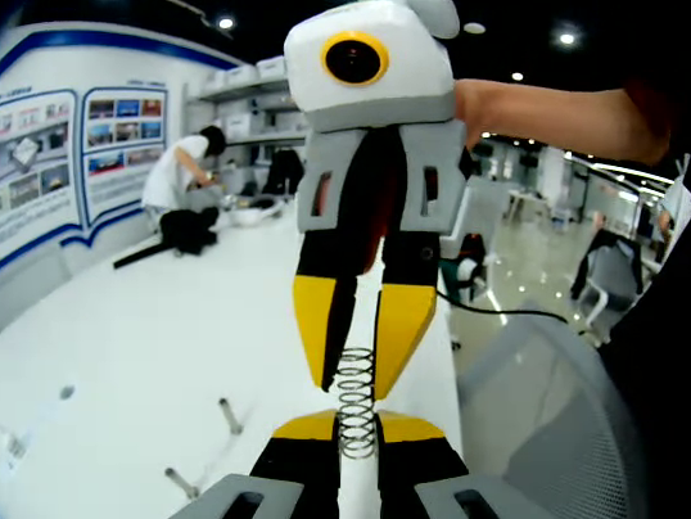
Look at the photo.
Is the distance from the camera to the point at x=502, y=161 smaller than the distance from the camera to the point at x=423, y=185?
no

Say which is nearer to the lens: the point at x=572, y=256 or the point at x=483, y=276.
the point at x=483, y=276

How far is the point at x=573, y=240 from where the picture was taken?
11.9 feet

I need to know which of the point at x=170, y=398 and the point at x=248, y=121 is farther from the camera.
the point at x=248, y=121

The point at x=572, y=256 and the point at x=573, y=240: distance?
2.7 feet

